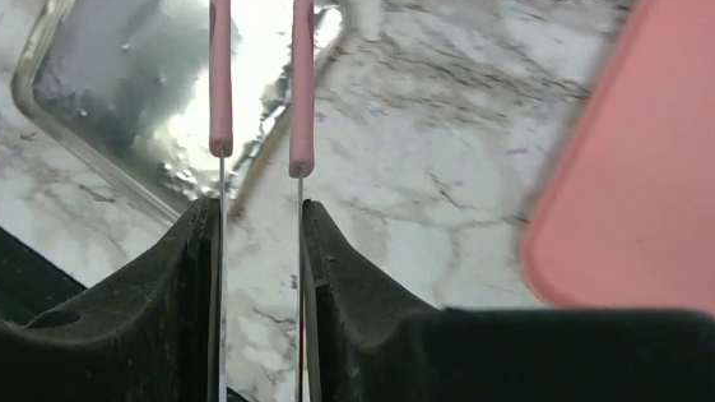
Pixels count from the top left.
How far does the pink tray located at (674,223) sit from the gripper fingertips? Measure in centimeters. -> 24.9 centimetres
